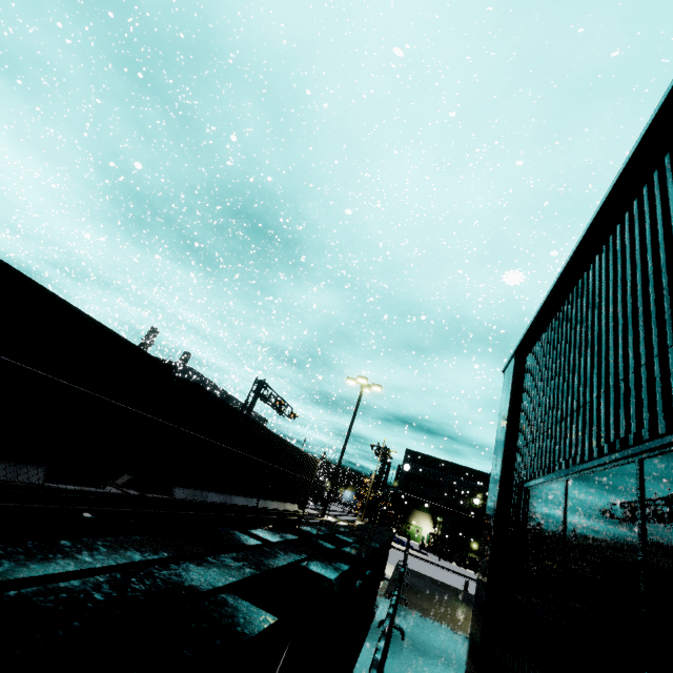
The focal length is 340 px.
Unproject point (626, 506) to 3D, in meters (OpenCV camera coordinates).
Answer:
(2.37, 1.39, 2.76)

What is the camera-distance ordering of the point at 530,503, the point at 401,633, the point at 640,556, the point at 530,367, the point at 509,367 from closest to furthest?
the point at 640,556 → the point at 401,633 → the point at 530,503 → the point at 530,367 → the point at 509,367

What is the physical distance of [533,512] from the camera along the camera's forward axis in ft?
16.0

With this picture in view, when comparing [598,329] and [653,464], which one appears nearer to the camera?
[653,464]

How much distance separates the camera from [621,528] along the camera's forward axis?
275cm

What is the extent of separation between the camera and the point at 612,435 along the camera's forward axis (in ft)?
9.64

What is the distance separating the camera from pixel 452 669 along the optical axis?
4137 millimetres

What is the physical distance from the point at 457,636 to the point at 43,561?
22.3ft

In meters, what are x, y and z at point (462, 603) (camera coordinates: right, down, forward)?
(3.24, 6.88, 8.68)

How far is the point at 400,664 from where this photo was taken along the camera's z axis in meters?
3.74

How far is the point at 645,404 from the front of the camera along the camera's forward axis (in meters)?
2.57

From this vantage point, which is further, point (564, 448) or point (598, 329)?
point (564, 448)

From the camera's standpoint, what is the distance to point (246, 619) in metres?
1.31

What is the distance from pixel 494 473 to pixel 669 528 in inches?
173

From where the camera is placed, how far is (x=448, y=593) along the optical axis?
9328mm

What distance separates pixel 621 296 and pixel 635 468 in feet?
5.33

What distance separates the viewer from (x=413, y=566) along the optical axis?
2741cm

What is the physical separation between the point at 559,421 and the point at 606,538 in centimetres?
155

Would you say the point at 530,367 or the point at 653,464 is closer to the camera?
the point at 653,464

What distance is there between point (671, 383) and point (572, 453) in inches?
65.8

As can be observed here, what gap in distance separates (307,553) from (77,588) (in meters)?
2.21

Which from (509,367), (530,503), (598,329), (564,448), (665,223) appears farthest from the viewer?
(509,367)

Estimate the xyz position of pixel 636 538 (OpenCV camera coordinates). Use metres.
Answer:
(2.27, 1.53, 2.54)
